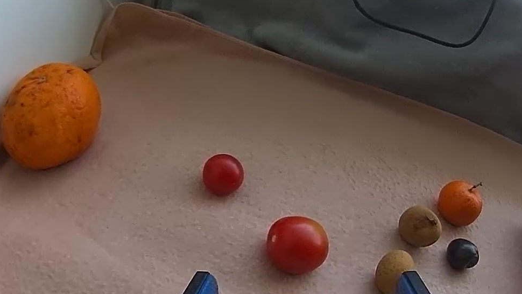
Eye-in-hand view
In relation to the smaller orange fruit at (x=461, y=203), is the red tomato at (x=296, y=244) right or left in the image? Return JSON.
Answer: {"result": "left"}
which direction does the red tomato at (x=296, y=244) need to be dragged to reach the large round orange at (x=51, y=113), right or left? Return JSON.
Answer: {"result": "left"}
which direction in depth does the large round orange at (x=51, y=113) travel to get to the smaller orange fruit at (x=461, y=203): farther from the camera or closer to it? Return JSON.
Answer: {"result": "farther"}
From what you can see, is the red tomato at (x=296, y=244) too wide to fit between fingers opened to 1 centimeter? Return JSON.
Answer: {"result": true}
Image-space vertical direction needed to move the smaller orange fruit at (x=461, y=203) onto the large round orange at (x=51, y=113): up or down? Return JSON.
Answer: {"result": "up"}
